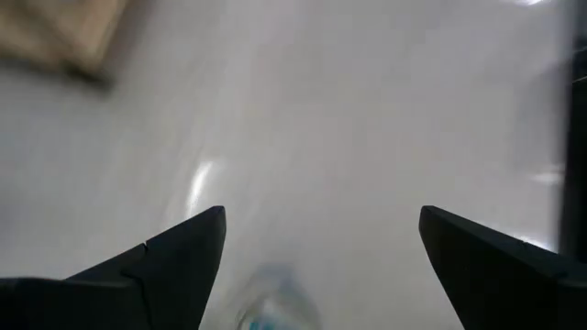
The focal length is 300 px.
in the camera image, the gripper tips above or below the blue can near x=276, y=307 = above
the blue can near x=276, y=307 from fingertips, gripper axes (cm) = left: 3.3; down: 20.9; forward: 16.7
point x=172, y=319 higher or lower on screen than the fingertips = lower
